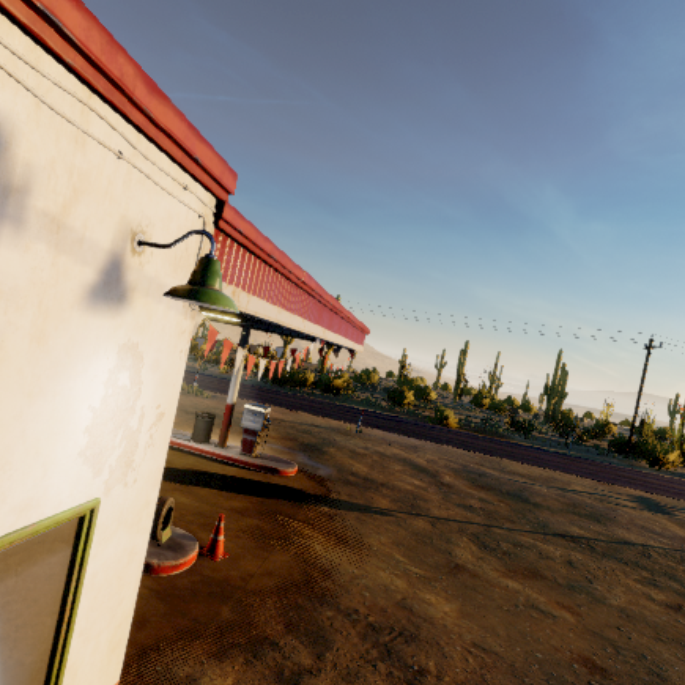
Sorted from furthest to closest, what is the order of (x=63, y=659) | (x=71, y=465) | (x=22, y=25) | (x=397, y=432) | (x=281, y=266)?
1. (x=397, y=432)
2. (x=281, y=266)
3. (x=63, y=659)
4. (x=71, y=465)
5. (x=22, y=25)

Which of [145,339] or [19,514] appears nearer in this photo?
[19,514]

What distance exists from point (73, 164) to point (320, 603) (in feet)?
24.0

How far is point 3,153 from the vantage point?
76.0 inches

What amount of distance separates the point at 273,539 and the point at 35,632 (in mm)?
7249

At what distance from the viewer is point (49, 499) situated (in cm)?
264

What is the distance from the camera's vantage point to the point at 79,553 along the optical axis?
304cm

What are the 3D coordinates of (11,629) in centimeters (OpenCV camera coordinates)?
(-185, 160, 261)

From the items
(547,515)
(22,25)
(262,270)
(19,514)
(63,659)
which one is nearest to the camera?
(22,25)

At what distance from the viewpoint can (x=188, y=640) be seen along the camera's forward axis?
5.95 m

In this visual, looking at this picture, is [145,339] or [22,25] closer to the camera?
[22,25]

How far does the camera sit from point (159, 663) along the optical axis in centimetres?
543

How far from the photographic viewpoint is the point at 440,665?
6852 millimetres

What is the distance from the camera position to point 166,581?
710cm

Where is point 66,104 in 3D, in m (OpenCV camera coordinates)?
(-1.30, -1.11, 2.22)

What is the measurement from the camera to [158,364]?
3.56 metres

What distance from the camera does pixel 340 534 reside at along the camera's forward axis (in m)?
11.0

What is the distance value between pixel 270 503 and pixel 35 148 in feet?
35.3

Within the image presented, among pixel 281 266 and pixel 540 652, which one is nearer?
pixel 281 266

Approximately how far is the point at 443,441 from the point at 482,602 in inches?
657

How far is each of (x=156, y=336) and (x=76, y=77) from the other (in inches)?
67.5

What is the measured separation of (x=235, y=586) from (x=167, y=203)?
20.7 ft

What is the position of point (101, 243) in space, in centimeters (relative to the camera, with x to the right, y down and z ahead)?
(-135, -55, 266)
